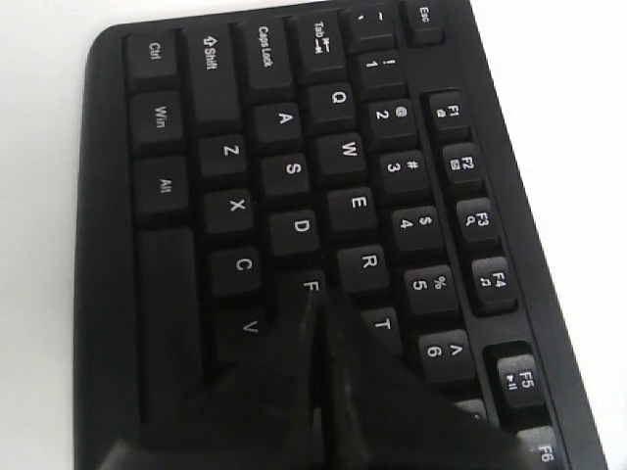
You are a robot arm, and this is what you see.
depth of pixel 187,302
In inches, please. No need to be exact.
6 inches
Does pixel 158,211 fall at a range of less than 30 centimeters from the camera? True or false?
true
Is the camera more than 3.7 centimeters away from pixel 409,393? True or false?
true
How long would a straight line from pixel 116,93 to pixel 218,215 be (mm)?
58 millimeters
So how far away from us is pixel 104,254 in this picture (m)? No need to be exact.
0.15 meters
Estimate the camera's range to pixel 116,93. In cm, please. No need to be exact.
16 centimeters
